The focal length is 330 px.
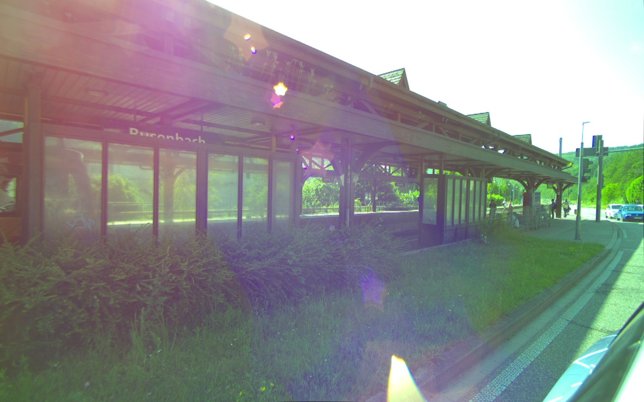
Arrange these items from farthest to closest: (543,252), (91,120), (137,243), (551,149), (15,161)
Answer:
(551,149)
(15,161)
(543,252)
(91,120)
(137,243)

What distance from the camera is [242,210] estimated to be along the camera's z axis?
5330 mm

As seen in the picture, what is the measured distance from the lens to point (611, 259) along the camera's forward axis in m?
8.56

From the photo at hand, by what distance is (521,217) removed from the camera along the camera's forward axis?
15052mm

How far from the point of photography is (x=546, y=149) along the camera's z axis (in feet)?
73.1

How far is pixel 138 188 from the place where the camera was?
14.1ft

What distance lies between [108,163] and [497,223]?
35.3 feet

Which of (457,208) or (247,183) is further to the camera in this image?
(457,208)

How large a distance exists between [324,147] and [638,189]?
10485 cm

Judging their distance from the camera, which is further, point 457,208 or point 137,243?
point 457,208

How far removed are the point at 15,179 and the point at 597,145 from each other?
114 ft

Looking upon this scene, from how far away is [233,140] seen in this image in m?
8.35

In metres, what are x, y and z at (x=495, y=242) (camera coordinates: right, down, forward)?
(5.58, 1.36, 10.44)

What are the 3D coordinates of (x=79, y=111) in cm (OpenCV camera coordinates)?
(-405, -141, 567)

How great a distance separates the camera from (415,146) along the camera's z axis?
30.4 feet

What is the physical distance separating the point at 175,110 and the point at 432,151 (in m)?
7.35

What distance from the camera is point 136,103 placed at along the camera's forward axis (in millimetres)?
5041

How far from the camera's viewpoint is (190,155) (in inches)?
189

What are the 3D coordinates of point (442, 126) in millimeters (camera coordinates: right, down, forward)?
(4953, -2714, 13206)

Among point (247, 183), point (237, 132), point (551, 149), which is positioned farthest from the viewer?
point (551, 149)

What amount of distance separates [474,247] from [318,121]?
6090 millimetres

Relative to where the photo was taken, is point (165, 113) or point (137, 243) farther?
point (165, 113)

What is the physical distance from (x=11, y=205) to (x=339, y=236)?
35.4 feet
